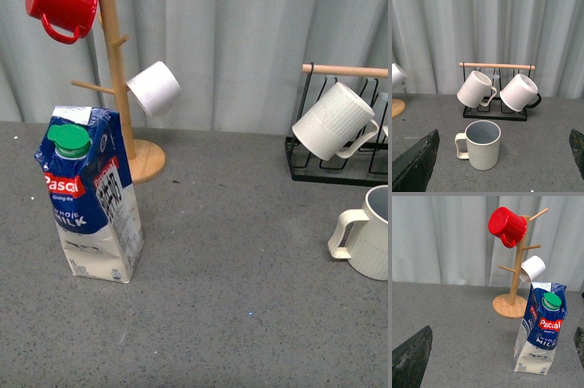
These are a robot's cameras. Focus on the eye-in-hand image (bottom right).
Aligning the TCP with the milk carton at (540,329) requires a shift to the right.
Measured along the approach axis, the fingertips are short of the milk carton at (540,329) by 15.1 centimetres.
